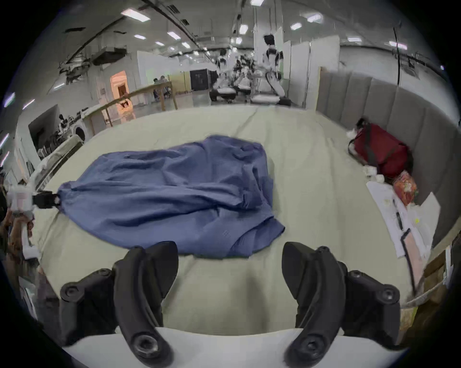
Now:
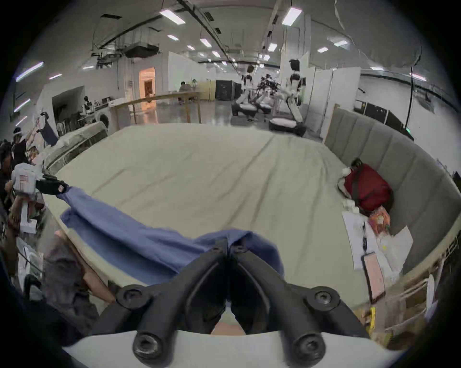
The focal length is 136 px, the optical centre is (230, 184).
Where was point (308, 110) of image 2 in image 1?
[289, 85]
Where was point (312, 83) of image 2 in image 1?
[290, 58]
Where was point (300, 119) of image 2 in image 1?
[282, 93]
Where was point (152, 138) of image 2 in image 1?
[118, 135]
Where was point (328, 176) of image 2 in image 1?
[334, 141]
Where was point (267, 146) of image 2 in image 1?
[253, 116]
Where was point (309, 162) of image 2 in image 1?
[307, 128]
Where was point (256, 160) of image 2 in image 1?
[240, 132]
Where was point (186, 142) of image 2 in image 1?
[154, 130]
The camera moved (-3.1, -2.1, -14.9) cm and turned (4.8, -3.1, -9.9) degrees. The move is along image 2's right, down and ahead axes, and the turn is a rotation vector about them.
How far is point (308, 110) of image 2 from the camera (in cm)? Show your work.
Same point in image 1: (289, 85)
Lens distortion: too large to triangulate
Depth ≈ 320.4 cm
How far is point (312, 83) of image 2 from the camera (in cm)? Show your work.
Same point in image 1: (290, 58)
Lens distortion: too large to triangulate
Depth ≈ 271.9 cm
